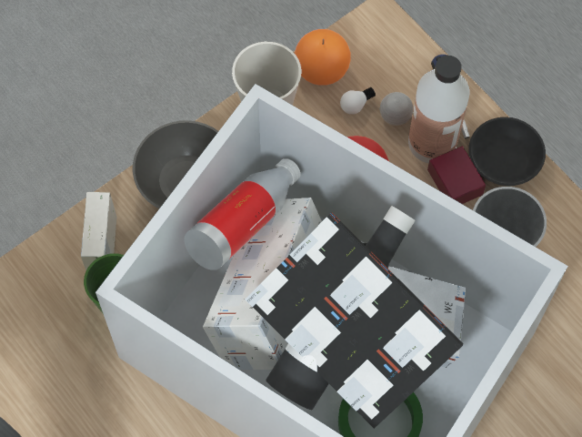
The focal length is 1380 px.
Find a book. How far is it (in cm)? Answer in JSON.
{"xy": [354, 320], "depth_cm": 143.9}
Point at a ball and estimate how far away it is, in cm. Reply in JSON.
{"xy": [396, 108], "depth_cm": 174.0}
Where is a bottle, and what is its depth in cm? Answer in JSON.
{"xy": [240, 215], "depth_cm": 152.5}
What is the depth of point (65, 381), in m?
1.637
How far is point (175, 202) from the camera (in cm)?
149.0
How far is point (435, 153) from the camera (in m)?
1.727
